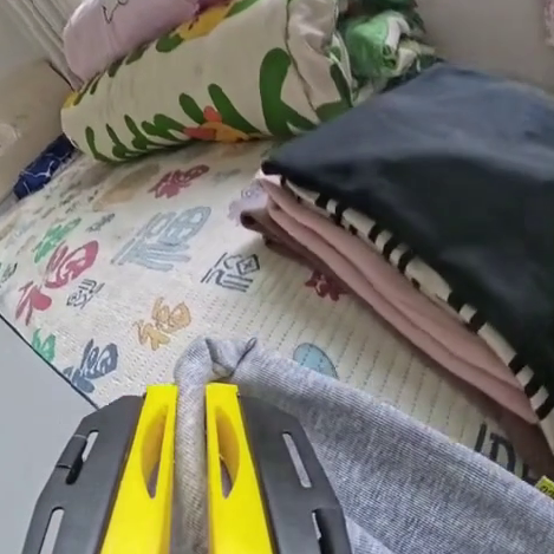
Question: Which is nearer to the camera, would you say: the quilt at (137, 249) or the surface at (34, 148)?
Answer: The quilt at (137, 249).

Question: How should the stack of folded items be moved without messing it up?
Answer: Support it from underneath and keep it level so the layers don't slide apart.

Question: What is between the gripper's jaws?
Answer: The gripper has a piece of grey fabric between its jaws.

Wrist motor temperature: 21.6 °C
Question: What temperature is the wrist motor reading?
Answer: The wrist motor is reading 21.6 °C.

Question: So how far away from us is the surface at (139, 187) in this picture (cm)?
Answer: 115.9 cm.

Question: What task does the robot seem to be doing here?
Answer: Folding or stacking clothes

